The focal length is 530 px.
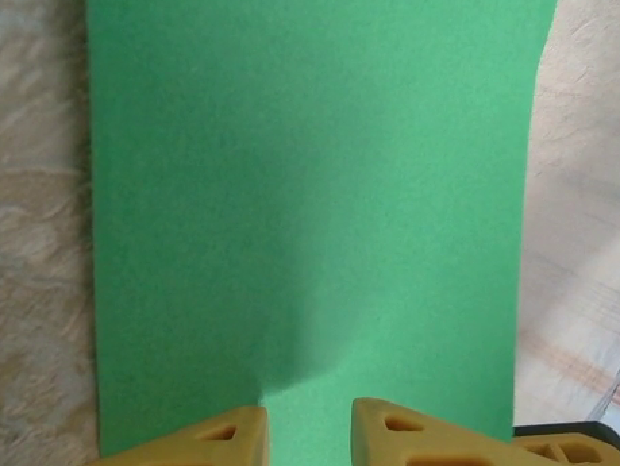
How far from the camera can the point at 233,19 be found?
0.196 ft

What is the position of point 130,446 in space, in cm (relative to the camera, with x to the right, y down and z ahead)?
(-2.5, 3.0, 7.3)

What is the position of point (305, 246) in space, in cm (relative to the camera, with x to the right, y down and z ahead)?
(-0.1, 0.2, 8.4)

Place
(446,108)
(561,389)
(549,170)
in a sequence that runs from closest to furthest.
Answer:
(446,108)
(549,170)
(561,389)

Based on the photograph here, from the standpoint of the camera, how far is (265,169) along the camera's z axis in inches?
2.84

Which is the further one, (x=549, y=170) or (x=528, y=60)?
(x=549, y=170)

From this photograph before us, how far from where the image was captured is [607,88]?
0.158 meters

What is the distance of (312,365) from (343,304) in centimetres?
1.3

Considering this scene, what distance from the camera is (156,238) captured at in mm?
63

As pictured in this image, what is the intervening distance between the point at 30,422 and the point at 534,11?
0.111 m

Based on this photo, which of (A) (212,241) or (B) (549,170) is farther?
(B) (549,170)

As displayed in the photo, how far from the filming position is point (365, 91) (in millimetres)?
81

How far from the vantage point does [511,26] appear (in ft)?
0.332

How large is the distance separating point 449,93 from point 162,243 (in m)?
0.060

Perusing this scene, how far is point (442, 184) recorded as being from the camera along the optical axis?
10.6cm

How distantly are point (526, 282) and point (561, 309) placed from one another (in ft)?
0.236

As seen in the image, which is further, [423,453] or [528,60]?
[528,60]

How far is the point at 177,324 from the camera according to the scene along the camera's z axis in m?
0.071

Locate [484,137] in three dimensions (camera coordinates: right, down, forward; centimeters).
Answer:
(3.6, -2.0, 11.0)

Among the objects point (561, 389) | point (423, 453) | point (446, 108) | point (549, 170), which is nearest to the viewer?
point (423, 453)

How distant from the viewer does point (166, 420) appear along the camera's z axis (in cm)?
7.6

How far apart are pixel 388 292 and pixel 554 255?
112mm
